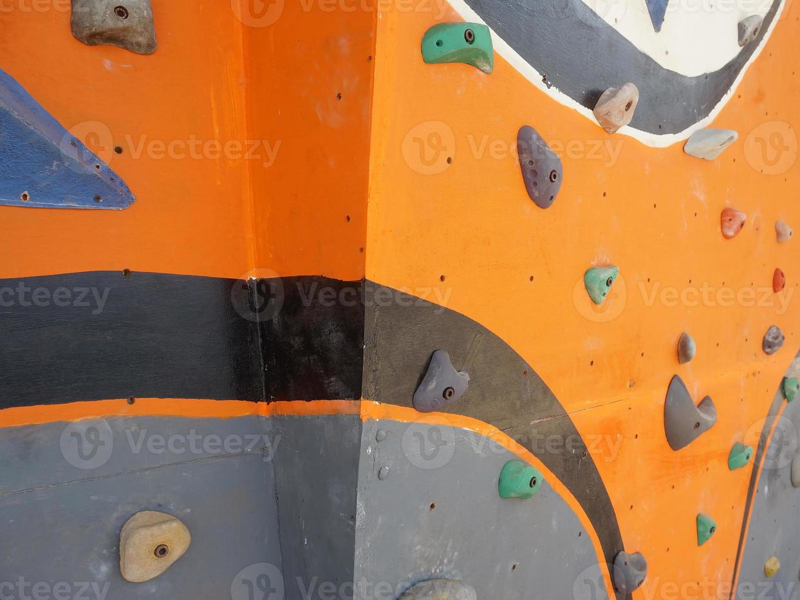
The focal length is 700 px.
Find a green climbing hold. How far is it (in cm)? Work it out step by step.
Location: (459, 45)
Endpoints: (421, 40), (493, 49)
Size in the image = sqrt((493 - 421)**2 + (49 - 40)**2) = 73 px
True size ~ 12.5 cm
Depth = focal length * true size / size in the image = 700 * 12.5 / 73 = 119.9 cm
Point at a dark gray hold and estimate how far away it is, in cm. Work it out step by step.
Location: (539, 167)
Endpoints: (526, 125), (551, 205)
Size in the image = sqrt((551 - 526)**2 + (205 - 125)**2) = 84 px
True size ~ 16.8 cm
Depth = focal length * true size / size in the image = 700 * 16.8 / 84 = 140.0 cm
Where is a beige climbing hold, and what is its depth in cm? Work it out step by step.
Location: (151, 544)
Endpoints: (121, 572), (179, 520)
Size in the image = sqrt((179 - 121)**2 + (572 - 520)**2) = 78 px
True size ~ 13.4 cm
Depth = focal length * true size / size in the image = 700 * 13.4 / 78 = 120.3 cm
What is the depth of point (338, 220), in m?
1.206
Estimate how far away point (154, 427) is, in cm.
123.2
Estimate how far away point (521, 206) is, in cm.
141.0
